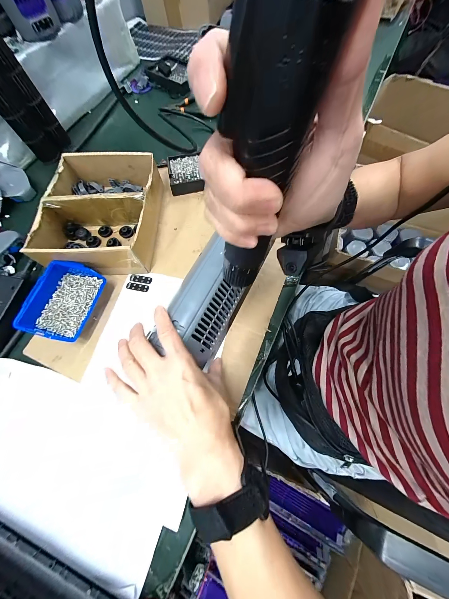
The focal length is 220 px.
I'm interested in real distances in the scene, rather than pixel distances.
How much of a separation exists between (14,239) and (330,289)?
65.5 cm

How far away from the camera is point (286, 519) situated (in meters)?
0.514

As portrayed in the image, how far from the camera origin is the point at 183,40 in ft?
2.095

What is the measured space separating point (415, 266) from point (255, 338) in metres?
0.198

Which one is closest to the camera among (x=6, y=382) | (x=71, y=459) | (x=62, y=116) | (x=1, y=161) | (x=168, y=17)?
(x=71, y=459)

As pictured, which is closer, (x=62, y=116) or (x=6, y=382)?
(x=6, y=382)

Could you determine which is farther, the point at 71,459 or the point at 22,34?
the point at 22,34

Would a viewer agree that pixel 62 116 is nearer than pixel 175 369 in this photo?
No

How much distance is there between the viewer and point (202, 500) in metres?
0.167

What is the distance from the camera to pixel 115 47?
55.0 cm

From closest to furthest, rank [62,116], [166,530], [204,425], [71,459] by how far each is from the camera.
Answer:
[204,425] → [166,530] → [71,459] → [62,116]

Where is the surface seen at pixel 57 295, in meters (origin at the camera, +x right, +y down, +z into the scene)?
(-0.259, -0.007, 0.339)

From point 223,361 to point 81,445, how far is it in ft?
0.689

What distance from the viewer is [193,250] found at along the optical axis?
38.4 centimetres

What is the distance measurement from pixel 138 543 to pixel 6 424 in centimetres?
23.2

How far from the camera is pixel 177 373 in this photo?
0.201m

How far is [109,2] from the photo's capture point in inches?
19.79

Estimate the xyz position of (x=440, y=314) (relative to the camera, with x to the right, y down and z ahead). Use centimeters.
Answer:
(17.0, 1.1, 17.2)

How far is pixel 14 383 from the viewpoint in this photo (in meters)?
0.311

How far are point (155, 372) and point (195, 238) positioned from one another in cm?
25.7

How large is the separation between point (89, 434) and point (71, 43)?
769 mm

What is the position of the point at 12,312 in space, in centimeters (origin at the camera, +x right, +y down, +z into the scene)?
(-33.0, 2.0, 34.1)

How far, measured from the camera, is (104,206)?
0.358 m
